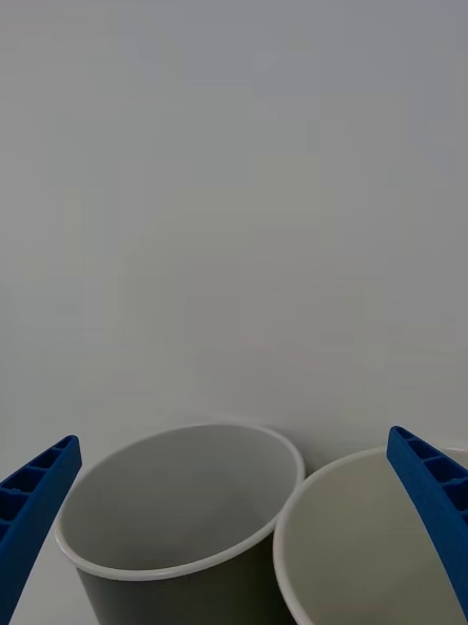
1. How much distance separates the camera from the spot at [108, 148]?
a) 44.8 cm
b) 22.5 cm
a
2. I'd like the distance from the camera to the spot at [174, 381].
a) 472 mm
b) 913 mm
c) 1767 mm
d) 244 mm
a
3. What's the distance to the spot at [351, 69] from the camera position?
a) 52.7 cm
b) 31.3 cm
b
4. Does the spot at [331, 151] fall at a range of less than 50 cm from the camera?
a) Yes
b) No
a
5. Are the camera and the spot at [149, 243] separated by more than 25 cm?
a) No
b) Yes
b
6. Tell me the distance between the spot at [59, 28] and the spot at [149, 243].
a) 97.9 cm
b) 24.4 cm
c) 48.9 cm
b
